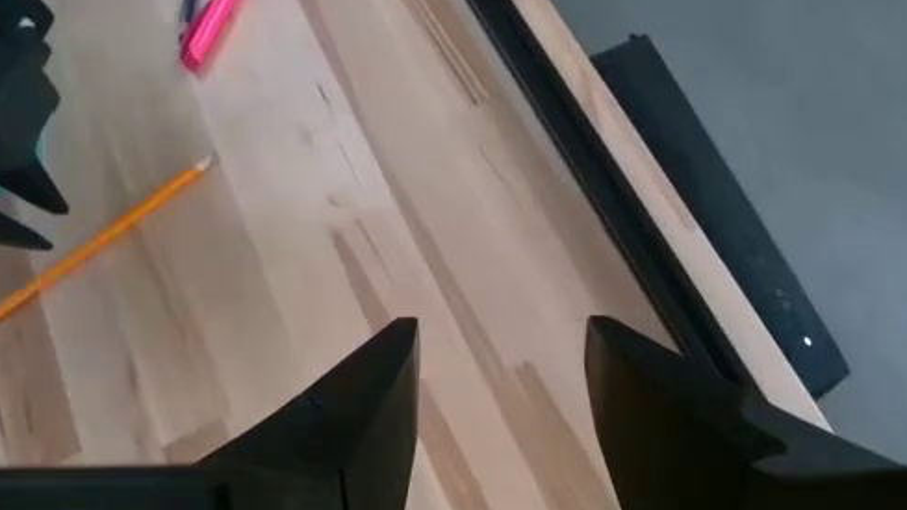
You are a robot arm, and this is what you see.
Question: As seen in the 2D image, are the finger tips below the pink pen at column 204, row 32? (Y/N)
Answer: Y.

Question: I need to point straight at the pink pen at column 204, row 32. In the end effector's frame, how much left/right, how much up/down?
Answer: 17.6 cm left, 4.3 cm up.

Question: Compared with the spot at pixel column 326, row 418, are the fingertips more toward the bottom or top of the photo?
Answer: Top.

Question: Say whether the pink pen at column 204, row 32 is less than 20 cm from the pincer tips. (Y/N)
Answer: N.

